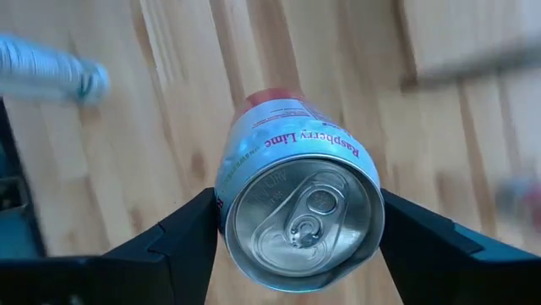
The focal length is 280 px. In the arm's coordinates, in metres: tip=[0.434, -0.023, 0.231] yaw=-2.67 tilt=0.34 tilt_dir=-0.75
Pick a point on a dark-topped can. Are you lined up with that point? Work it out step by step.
Dark-topped can: at (299, 194)
Going straight down, the gripper lands at: (302, 200)
Error right in the picture ≈ -0.001 m
Error up in the picture ≈ 0.007 m
Picture right, in the arm's axes = (cos(yaw), sin(yaw)) = (cos(-2.67), sin(-2.67)) = (-0.891, -0.454)
Picture up, in the arm's axes = (-sin(yaw), cos(yaw)) = (0.454, -0.891)
Move = error right × picture right + error up × picture up = -0.001 × (-0.891, -0.454) + 0.007 × (0.454, -0.891) = (0.004, -0.006) m
Goal = tip + move = (0.434, -0.023) + (0.004, -0.006) = (0.438, -0.029) m
Distance to move = √(0.004² + (-0.006)²) = 0.007 m
Lined up (within 0.02 m)? 0.007 < 0.02, so yes
